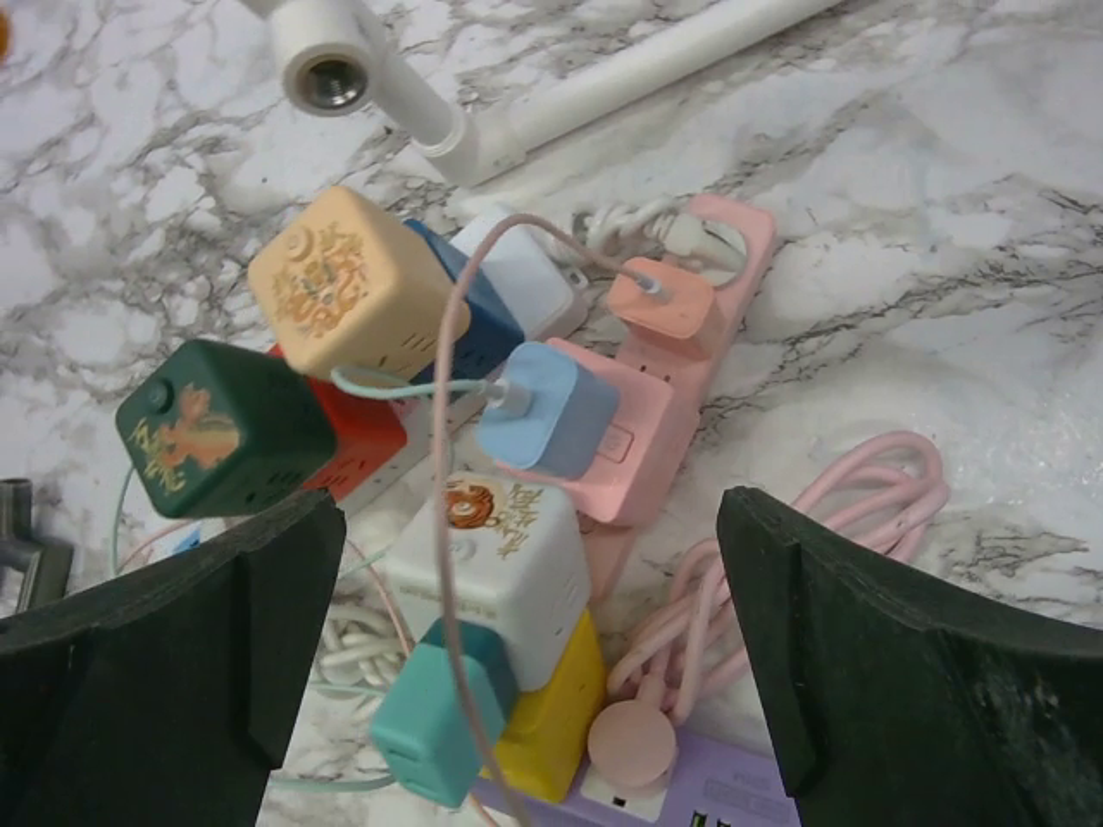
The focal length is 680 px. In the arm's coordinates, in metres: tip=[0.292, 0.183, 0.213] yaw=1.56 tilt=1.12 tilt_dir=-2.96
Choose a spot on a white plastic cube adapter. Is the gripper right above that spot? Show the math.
White plastic cube adapter: pixel (514, 538)
Where the gripper would land: (693, 535)
Gap right in the picture ≈ -0.041 m
Gap up in the picture ≈ -0.004 m
Picture right, in the arm's axes = (cos(yaw), sin(yaw)) = (cos(1.56), sin(1.56)) = (0.011, 1.000)
Picture up, in the arm's axes = (-sin(yaw), cos(yaw)) = (-1.000, 0.011)
Move = gap right · picture right + gap up · picture up = -0.041 · (0.011, 1.000) + (-0.004) · (-1.000, 0.011) = (0.004, -0.041) m
Goal = tip + move = (0.292, 0.183) + (0.004, -0.041) = (0.296, 0.142) m
Length of the move = √(0.004² + (-0.041)²) = 0.041 m
Lined up (within 0.02 m)? 0.041 ≥ 0.02, so no
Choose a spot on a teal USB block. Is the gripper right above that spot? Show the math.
Teal USB block: pixel (419, 731)
Where the gripper would land: (693, 535)
Gap right in the picture ≈ -0.058 m
Gap up in the picture ≈ -0.062 m
Picture right, in the arm's axes = (cos(yaw), sin(yaw)) = (cos(1.56), sin(1.56)) = (0.011, 1.000)
Picture up, in the arm's axes = (-sin(yaw), cos(yaw)) = (-1.000, 0.011)
Move = gap right · picture right + gap up · picture up = -0.058 · (0.011, 1.000) + (-0.062) · (-1.000, 0.011) = (0.061, -0.059) m
Goal = tip + move = (0.292, 0.183) + (0.061, -0.059) = (0.353, 0.124) m
Length of the move = √(0.061² + (-0.059)²) = 0.085 m
Lined up (within 0.02 m)? 0.085 ≥ 0.02, so no
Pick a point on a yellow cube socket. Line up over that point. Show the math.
Yellow cube socket: pixel (350, 288)
Where the gripper would land: (693, 535)
Gap right in the picture ≈ -0.090 m
Gap up in the picture ≈ 0.084 m
Picture right, in the arm's axes = (cos(yaw), sin(yaw)) = (cos(1.56), sin(1.56)) = (0.011, 1.000)
Picture up, in the arm's axes = (-sin(yaw), cos(yaw)) = (-1.000, 0.011)
Move = gap right · picture right + gap up · picture up = -0.090 · (0.011, 1.000) + 0.084 · (-1.000, 0.011) = (-0.085, -0.089) m
Goal = tip + move = (0.292, 0.183) + (-0.085, -0.089) = (0.207, 0.094) m
Length of the move = √((-0.085)² + (-0.089)²) = 0.123 m
Lined up to begin with (within 0.02 m)? 0.123 ≥ 0.02, so no
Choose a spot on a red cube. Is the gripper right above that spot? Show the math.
Red cube: pixel (369, 429)
Where the gripper would land: (693, 535)
Gap right in the picture ≈ -0.142 m
Gap up in the picture ≈ 0.051 m
Picture right, in the arm's axes = (cos(yaw), sin(yaw)) = (cos(1.56), sin(1.56)) = (0.011, 1.000)
Picture up, in the arm's axes = (-sin(yaw), cos(yaw)) = (-1.000, 0.011)
Move = gap right · picture right + gap up · picture up = -0.142 · (0.011, 1.000) + 0.051 · (-1.000, 0.011) = (-0.053, -0.141) m
Goal = tip + move = (0.292, 0.183) + (-0.053, -0.141) = (0.239, 0.042) m
Length of the move = √((-0.053)² + (-0.141)²) = 0.151 m
Lined up (within 0.02 m)? 0.151 ≥ 0.02, so no
